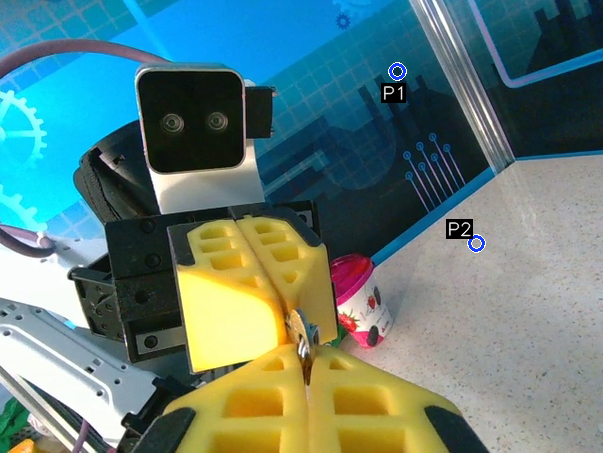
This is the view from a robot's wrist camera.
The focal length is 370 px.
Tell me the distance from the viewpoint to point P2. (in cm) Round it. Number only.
59
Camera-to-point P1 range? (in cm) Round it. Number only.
76
